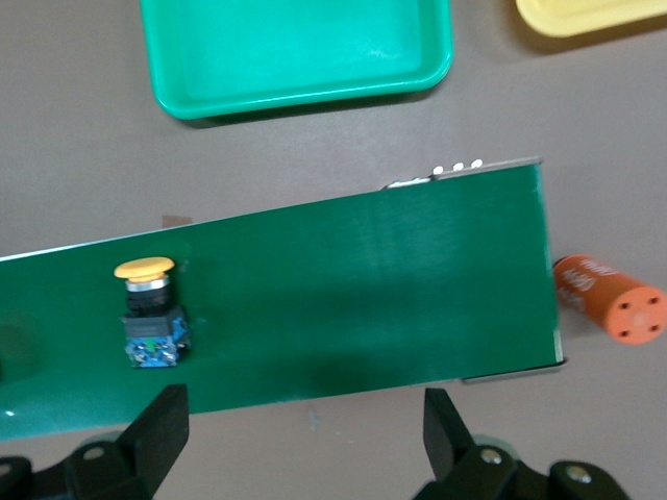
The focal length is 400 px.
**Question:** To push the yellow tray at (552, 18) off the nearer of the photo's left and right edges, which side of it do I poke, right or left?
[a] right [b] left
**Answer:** b

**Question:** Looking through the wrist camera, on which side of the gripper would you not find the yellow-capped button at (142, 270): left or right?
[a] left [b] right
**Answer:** b

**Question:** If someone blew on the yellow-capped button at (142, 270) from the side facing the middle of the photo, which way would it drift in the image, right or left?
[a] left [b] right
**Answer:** a

